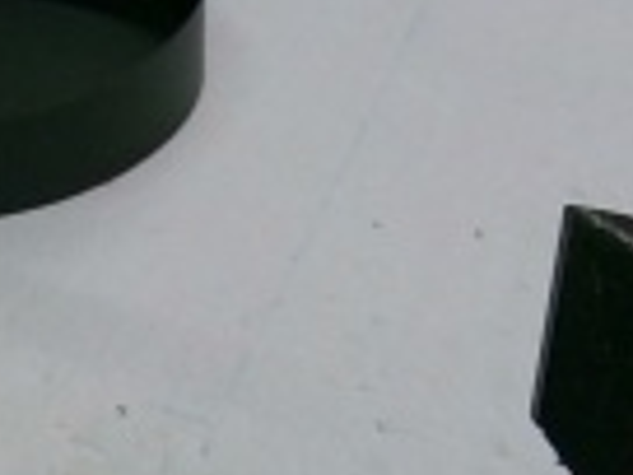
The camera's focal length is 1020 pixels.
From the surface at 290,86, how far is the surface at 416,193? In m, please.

roughly 0.064 metres

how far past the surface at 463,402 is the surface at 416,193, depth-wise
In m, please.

roughly 0.060 metres

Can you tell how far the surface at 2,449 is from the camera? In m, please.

roughly 0.204 metres

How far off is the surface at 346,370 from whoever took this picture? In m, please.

roughly 0.230 metres

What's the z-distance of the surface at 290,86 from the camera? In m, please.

roughly 0.326 metres

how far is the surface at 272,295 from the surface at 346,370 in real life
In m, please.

roughly 0.029 metres

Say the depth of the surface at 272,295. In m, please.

roughly 0.248 metres

